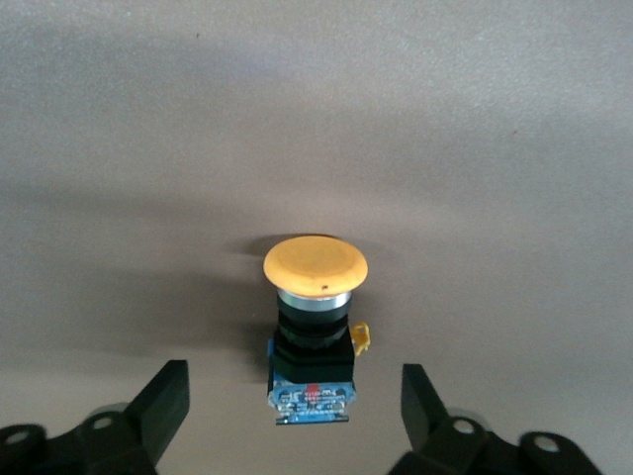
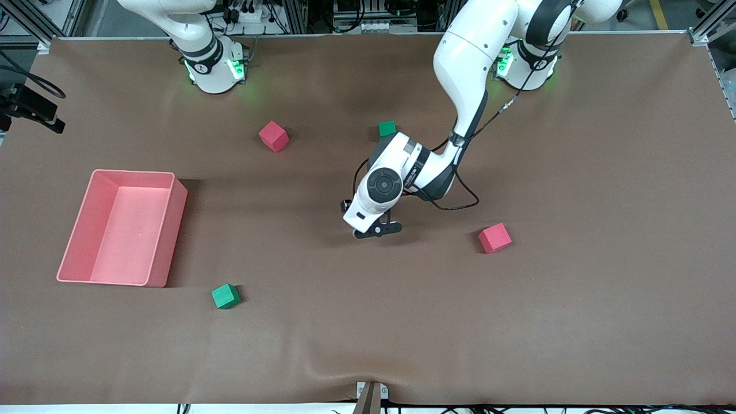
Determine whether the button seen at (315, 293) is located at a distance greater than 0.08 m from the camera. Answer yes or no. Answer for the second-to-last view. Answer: Yes
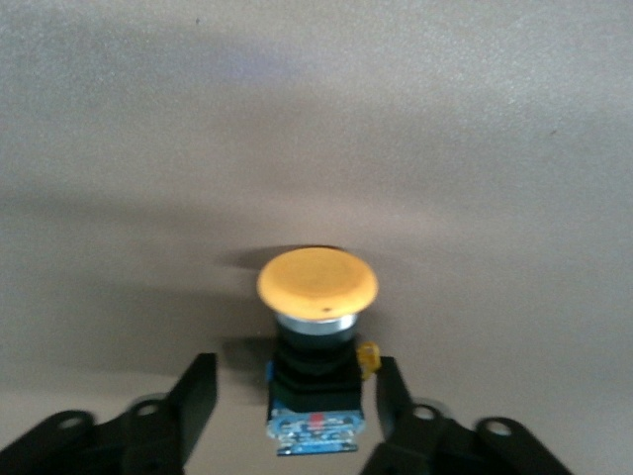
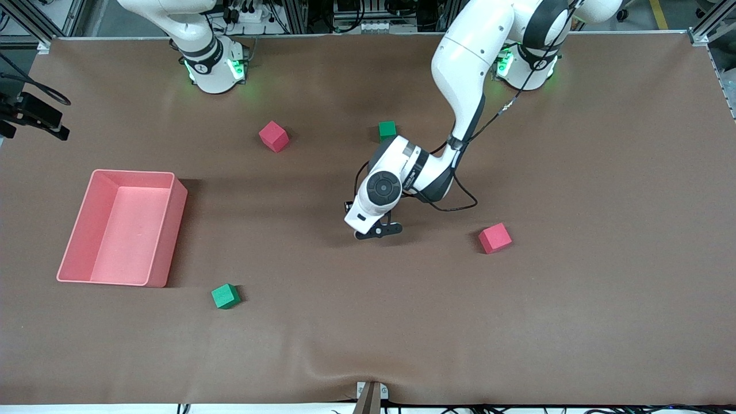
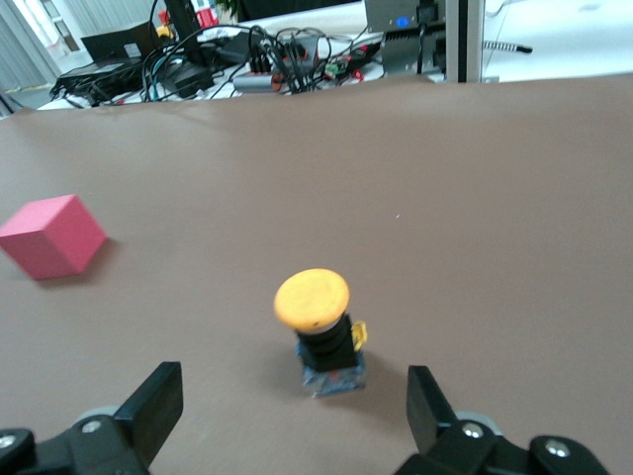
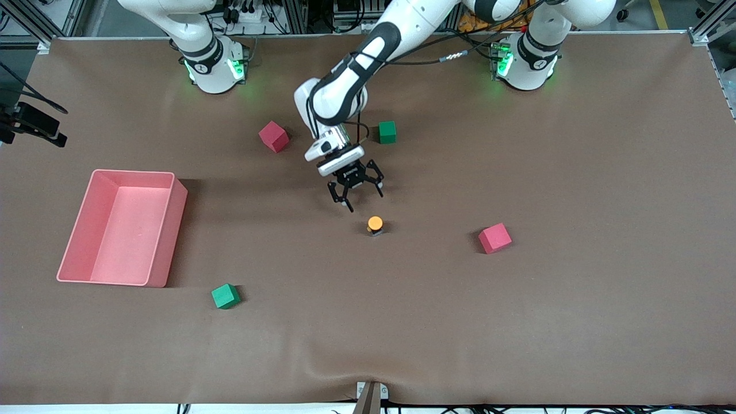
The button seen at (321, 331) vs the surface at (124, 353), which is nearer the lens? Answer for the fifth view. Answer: The button seen at (321, 331)
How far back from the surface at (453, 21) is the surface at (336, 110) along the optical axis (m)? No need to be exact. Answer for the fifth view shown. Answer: Approx. 0.12 m
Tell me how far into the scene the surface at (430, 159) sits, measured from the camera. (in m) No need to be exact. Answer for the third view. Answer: Approx. 0.13 m
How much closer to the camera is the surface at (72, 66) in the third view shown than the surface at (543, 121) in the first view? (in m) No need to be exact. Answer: 0.03 m
